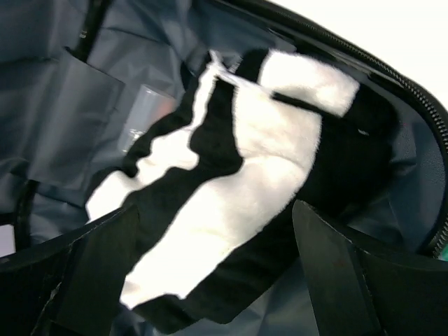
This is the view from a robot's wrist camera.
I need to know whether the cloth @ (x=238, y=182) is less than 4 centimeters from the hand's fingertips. No.
